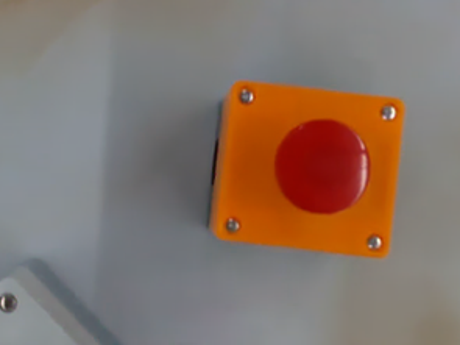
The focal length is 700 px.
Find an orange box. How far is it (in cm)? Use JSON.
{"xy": [259, 217], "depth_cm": 31.7}
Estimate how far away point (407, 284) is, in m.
0.38
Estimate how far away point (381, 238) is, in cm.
31.9
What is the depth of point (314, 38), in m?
0.38
